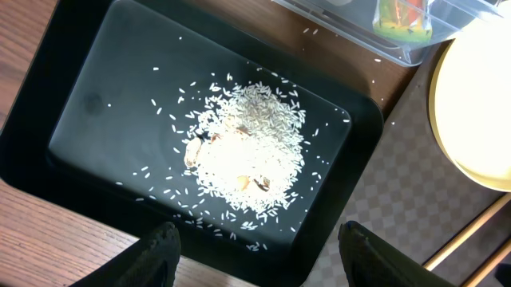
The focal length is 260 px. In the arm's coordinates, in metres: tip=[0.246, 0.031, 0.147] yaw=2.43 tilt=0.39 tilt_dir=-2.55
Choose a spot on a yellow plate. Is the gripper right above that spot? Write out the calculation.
Yellow plate: at (471, 82)
Spot straight below the gripper: (238, 167)
Error right in the image ~ 0.235 m
Error up in the image ~ 0.086 m
Image right, in the arm's axes = (cos(yaw), sin(yaw)) = (cos(2.43), sin(2.43)) = (-0.757, 0.653)
Image up, in the arm's axes = (-sin(yaw), cos(yaw)) = (-0.653, -0.757)
Move = error right * image right + error up * image up = 0.235 * (-0.757, 0.653) + 0.086 * (-0.653, -0.757) = (-0.234, 0.088) m
Goal = tip + move = (0.246, 0.031) + (-0.234, 0.088) = (0.012, 0.119) m
Length of the move = sqrt((-0.234)**2 + 0.088**2) = 0.250 m
Lined up (within 0.02 m)? 0.250 >= 0.02, so no
